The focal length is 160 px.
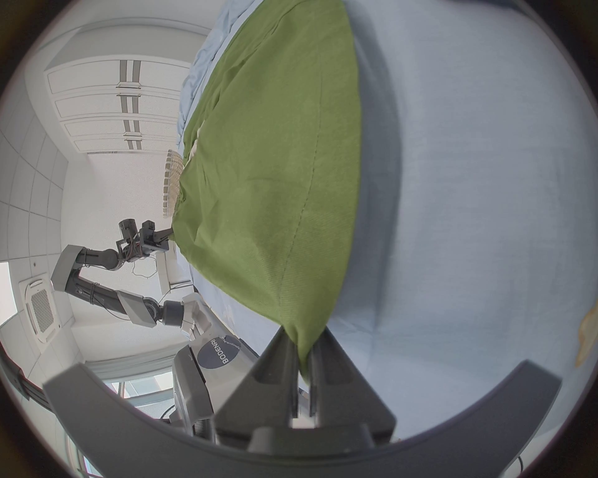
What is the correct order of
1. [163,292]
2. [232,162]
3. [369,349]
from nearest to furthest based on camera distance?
[369,349], [232,162], [163,292]

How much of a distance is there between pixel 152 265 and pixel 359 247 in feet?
11.922

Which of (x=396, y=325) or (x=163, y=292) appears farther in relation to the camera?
(x=163, y=292)

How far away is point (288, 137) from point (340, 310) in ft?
0.356

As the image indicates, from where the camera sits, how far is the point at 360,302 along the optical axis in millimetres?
76

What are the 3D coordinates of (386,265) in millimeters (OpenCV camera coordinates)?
(38, 11, 63)

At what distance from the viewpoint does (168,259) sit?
2579 mm

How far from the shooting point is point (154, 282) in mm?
2400

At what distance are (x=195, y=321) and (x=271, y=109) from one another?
1.676 feet

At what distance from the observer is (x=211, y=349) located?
8.60 inches

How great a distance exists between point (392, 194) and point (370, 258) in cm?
2.9

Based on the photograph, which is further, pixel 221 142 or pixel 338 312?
pixel 221 142

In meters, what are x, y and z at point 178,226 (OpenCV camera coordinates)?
(-0.271, -0.031, 0.314)

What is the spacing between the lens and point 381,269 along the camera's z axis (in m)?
0.066

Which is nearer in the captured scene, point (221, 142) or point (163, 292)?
point (221, 142)

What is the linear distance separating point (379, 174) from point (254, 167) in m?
0.094

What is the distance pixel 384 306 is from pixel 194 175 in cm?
35.6

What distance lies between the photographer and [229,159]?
158 mm

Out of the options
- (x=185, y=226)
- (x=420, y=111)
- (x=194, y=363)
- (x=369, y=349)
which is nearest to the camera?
(x=420, y=111)

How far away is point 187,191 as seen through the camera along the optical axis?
0.320 metres

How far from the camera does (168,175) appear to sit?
0.436m

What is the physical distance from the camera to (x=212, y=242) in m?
0.182

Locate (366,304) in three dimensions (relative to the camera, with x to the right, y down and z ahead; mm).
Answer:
(34, 32, 73)
